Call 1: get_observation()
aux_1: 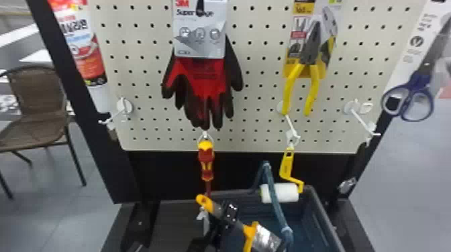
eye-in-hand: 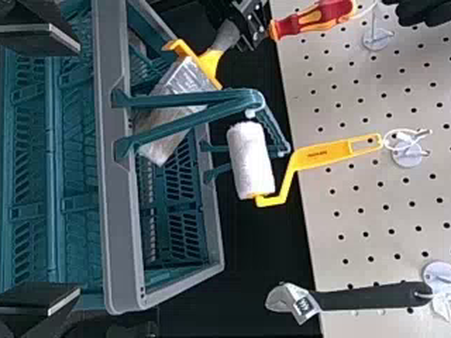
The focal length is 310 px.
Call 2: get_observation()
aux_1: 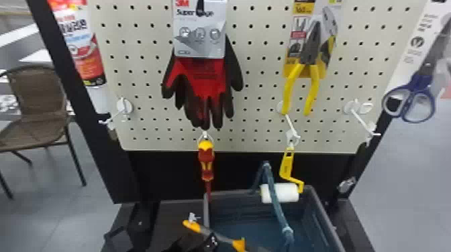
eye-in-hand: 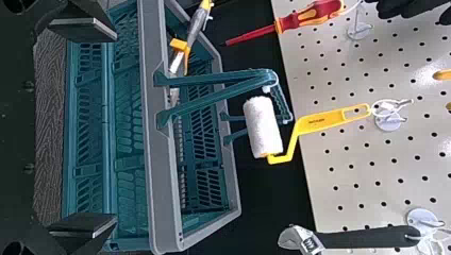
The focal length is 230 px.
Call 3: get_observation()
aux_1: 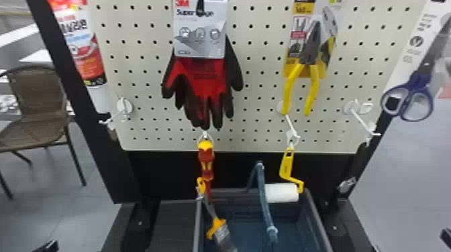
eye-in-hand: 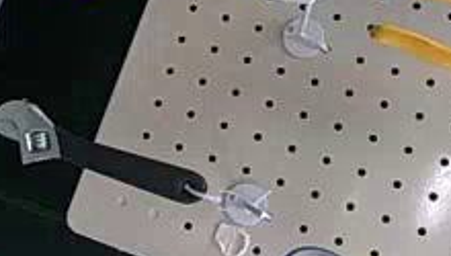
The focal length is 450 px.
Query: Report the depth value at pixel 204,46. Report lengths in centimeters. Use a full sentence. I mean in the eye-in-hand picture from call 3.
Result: The depth of pixel 204,46 is 37.8 cm.
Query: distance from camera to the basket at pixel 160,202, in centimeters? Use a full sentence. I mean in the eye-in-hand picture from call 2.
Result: The scene depth at the basket at pixel 160,202 is 21.1 cm.
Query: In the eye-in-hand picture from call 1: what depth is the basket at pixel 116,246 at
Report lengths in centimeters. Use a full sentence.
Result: The z-distance from the camera to the basket at pixel 116,246 is 23.1 cm.
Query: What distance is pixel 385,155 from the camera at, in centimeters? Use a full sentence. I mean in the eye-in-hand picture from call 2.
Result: The depth of pixel 385,155 is 34.0 cm.
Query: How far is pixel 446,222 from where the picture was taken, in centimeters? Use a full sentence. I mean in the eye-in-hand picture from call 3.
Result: The range from the camera to pixel 446,222 is 35.6 cm.
